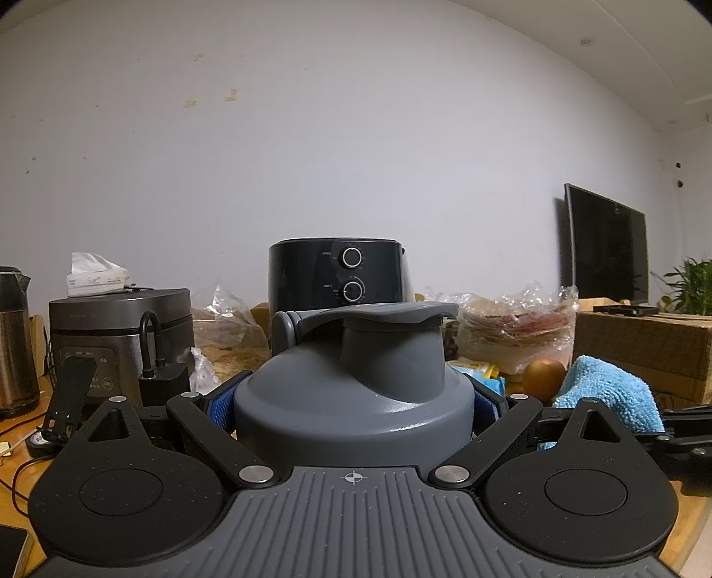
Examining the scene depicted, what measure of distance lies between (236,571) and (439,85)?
4.756 feet

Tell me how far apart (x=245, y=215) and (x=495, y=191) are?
3.103 feet

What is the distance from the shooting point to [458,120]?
1.132 meters

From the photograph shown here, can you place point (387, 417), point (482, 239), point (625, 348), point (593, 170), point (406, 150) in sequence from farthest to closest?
1. point (593, 170)
2. point (482, 239)
3. point (406, 150)
4. point (625, 348)
5. point (387, 417)

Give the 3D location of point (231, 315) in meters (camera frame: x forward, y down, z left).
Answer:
(0.765, 0.036, 0.295)

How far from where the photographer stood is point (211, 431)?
0.076 meters

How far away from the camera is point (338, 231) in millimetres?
1017

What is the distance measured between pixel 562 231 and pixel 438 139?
0.767m

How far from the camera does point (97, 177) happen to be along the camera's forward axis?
0.773m

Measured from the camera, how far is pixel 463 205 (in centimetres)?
114.8

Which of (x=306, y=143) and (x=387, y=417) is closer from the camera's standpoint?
(x=387, y=417)

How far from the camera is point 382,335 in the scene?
8.9cm

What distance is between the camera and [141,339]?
0.288 metres

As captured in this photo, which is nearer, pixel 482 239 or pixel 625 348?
pixel 625 348

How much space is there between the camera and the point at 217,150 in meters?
0.890

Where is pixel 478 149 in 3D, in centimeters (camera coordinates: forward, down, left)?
(116.5, -60.5, -50.1)

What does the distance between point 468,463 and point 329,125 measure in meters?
1.117

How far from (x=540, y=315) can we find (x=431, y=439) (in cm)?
53.1

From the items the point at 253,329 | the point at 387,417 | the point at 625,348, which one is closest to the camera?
the point at 387,417

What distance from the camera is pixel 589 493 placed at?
0.045m

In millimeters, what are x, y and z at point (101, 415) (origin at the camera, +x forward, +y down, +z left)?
(73, 35, 76)

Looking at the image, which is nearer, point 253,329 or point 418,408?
point 418,408

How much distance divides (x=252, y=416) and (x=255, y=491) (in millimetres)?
39
